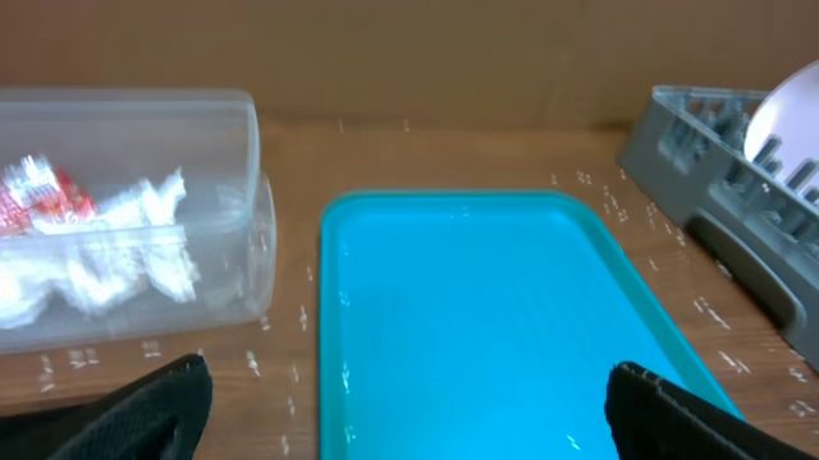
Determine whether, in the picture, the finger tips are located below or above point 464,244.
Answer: Below.
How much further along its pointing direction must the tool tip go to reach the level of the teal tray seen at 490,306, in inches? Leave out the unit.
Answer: 9.2
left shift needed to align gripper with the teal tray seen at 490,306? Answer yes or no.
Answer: No.
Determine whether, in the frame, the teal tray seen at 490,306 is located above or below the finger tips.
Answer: Above.
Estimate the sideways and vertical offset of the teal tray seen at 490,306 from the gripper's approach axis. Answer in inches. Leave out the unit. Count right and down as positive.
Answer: 2.8, 6.0
